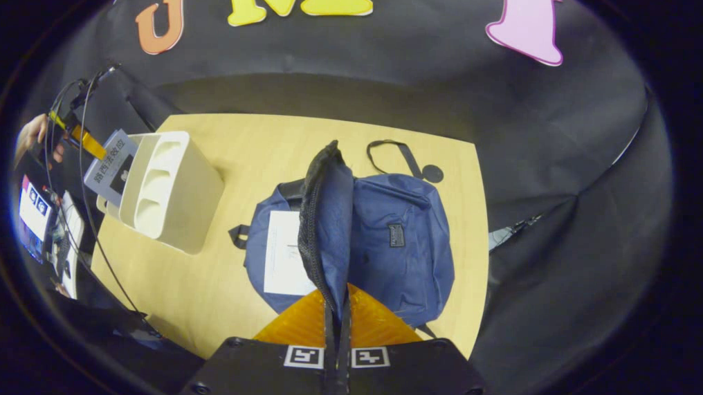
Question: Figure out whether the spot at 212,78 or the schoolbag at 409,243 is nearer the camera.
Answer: schoolbag at 409,243

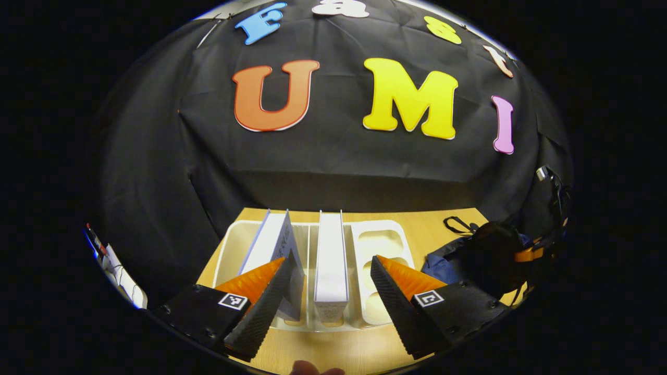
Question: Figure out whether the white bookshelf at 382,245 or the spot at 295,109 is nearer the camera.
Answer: white bookshelf at 382,245

